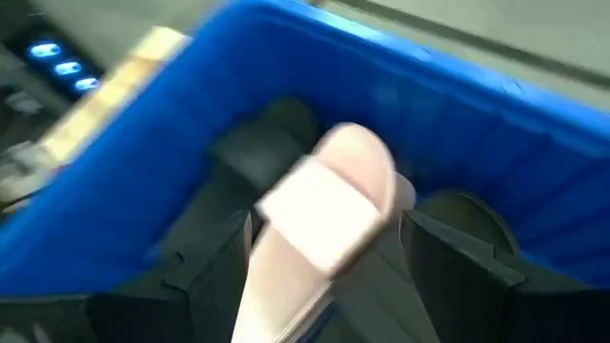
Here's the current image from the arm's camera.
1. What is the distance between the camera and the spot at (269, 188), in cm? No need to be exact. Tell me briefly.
It's roughly 30 centimeters from the lens.
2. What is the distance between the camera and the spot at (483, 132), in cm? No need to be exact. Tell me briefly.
Maybe 23 centimeters.
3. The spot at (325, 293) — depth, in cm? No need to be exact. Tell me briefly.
Depth: 28 centimeters.
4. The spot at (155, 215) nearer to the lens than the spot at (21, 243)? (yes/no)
No.
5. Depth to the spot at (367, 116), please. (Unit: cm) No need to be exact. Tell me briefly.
Depth: 31 centimeters.
